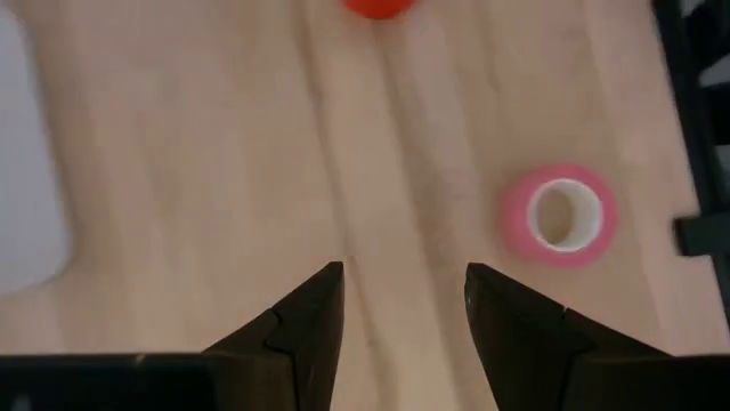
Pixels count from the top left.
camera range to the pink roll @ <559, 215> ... 22.2 centimetres.
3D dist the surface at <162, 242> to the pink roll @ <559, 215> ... 24.8 centimetres.
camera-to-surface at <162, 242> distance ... 23.4 centimetres.
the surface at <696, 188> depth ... 23.8 centimetres.
